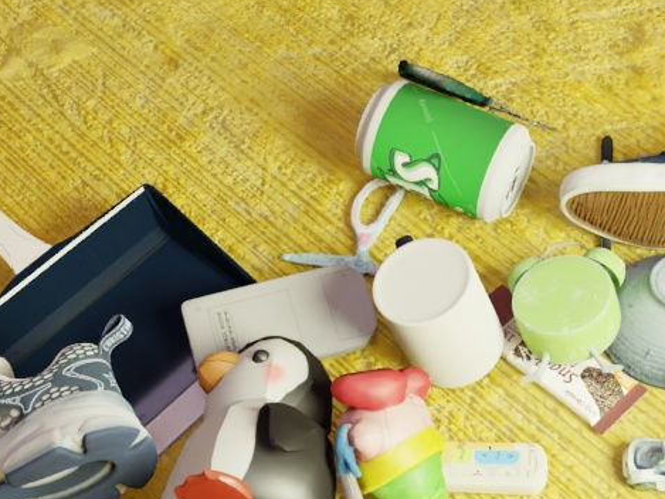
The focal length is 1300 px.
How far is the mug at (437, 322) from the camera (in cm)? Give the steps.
Edge pixels: (399, 246), (482, 378)
Physical size across the line of sight: about 12.2 cm
Size in pixels = sqrt((482 - 399)^2 + (378 - 246)^2) = 156 px
Depth = focal length * physical size / size in pixels = 1300 * 12.2 / 156 = 101.7 cm
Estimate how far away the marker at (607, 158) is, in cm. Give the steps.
Edge pixels: (607, 135), (605, 248)
Physical size across the line of sight: about 9.9 cm
Size in pixels = sqrt((607 - 605)^2 + (248 - 135)^2) = 113 px
Depth = focal length * physical size / size in pixels = 1300 * 9.9 / 113 = 113.9 cm
